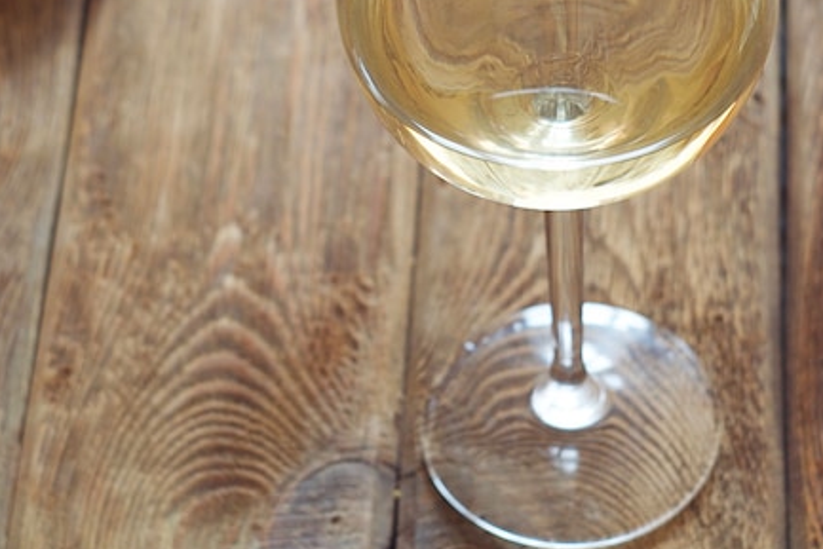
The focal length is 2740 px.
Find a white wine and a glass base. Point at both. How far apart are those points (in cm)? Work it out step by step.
White wine: at (555, 33), depth ≈ 57.2 cm
Glass base: at (571, 460), depth ≈ 67.9 cm
Gap across the image ≈ 10.3 cm
Depth gap = 67.9 - 57.2 = 10.7 cm
Distance = √(gap across the image² + depth gap²) = √(10.3² + 10.7²) = 14.9 cm
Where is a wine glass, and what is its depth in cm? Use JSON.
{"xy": [557, 63], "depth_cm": 57.4}
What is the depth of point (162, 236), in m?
0.71
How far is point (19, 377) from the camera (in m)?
0.69
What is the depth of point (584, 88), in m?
0.57
